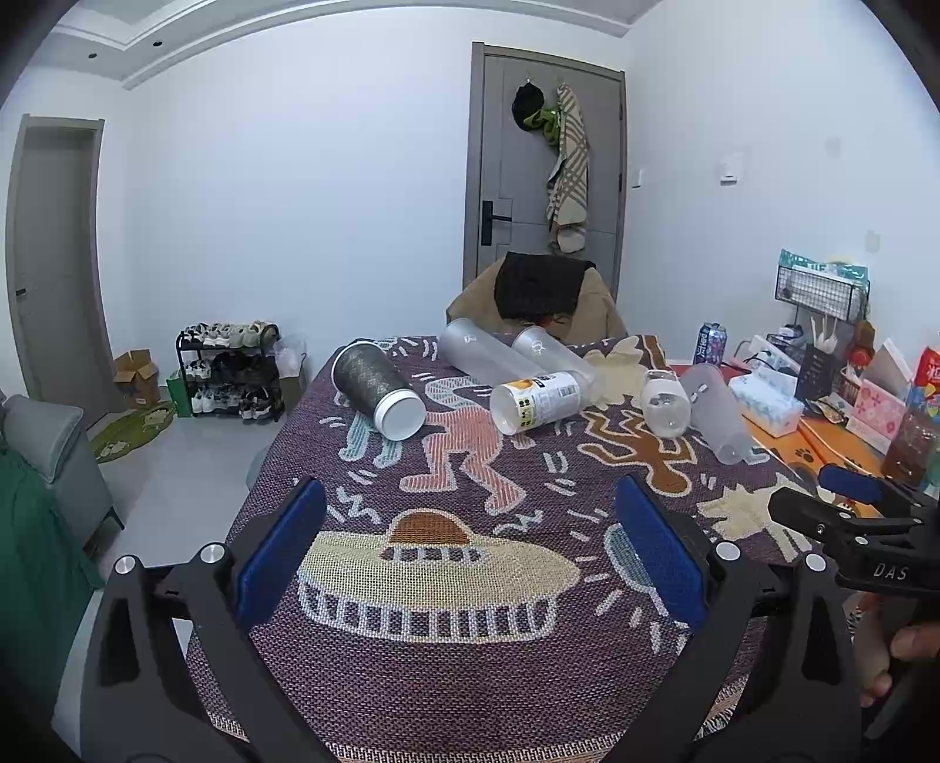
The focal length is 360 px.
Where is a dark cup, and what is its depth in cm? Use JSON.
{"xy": [367, 377], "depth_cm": 43.6}
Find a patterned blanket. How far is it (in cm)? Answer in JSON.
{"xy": [471, 607], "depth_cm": 22.4}
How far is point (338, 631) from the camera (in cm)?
19.3
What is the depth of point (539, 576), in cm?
25.1
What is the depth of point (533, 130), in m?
1.566
